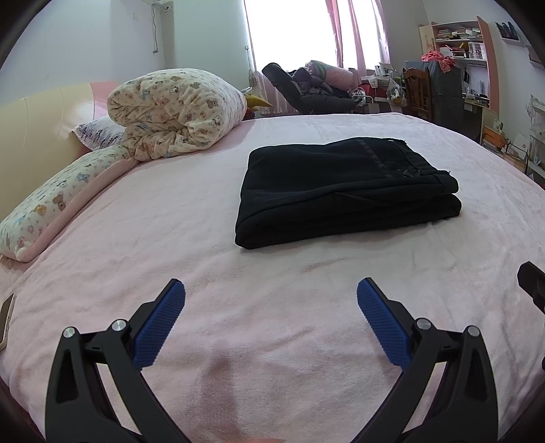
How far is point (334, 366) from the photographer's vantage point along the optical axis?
0.105 meters

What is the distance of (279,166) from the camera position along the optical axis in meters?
0.309

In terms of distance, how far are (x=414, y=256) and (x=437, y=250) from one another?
3.6 cm

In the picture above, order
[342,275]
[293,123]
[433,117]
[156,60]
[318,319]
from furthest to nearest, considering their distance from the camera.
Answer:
[156,60]
[433,117]
[293,123]
[342,275]
[318,319]

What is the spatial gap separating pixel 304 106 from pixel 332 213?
1.648 meters

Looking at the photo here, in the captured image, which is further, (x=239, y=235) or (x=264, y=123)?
(x=264, y=123)

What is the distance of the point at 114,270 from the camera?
0.676ft

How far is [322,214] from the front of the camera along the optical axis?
0.668 ft

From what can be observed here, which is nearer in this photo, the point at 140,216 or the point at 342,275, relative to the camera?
the point at 342,275

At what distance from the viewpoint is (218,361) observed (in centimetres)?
11.5

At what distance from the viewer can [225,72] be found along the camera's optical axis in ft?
6.442

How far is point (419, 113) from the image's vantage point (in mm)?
1488

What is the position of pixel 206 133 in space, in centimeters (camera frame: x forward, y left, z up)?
(61.4, 21.4, 28.6)

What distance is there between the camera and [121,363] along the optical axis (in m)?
0.040

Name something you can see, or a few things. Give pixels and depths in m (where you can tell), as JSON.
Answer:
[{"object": "pink bed cover", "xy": [211, 218], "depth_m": 0.283}, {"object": "phone", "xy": [7, 320]}, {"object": "dark recliner", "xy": [307, 92], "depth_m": 1.453}, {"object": "rolled bear-print quilt", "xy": [177, 112], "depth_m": 0.606}]

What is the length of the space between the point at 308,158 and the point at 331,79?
5.401 feet

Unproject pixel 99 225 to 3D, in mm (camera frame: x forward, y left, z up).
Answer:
(317, 351, -7)

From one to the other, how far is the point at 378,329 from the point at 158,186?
0.494 metres
